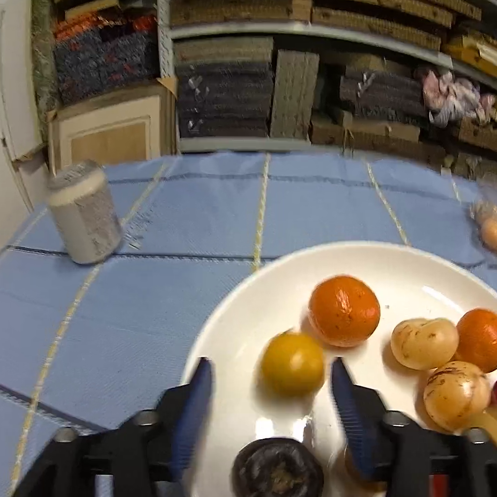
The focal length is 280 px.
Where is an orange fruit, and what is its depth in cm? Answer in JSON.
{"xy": [344, 307], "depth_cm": 16.3}
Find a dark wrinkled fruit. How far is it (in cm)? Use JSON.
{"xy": [277, 476], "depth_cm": 10.7}
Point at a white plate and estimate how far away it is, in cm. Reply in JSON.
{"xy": [413, 282], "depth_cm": 21.5}
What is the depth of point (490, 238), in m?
0.280
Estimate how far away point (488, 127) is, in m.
0.798
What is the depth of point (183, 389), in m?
0.093
